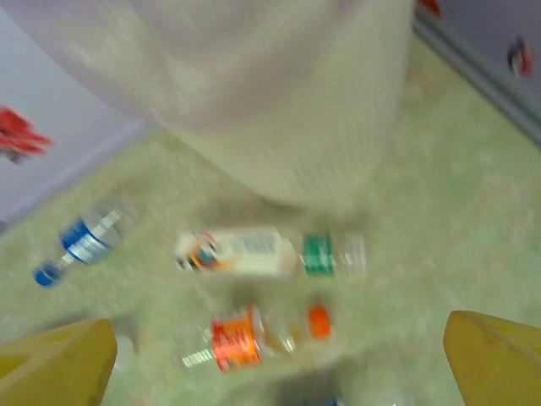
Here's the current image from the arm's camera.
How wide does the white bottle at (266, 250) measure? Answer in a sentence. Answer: The true width of the white bottle at (266, 250) is 5.0 cm.
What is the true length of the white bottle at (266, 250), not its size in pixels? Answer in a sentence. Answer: The object referred to as the white bottle at (266, 250) is roughly 19.6 cm long.
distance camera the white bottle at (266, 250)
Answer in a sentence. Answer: The z-distance from the camera to the white bottle at (266, 250) is 32.5 cm.
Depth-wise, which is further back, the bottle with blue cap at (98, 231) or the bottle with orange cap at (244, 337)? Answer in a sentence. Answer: Between the bottle with orange cap at (244, 337) and the bottle with blue cap at (98, 231), the one that lies farther from the camera is the bottle with blue cap.
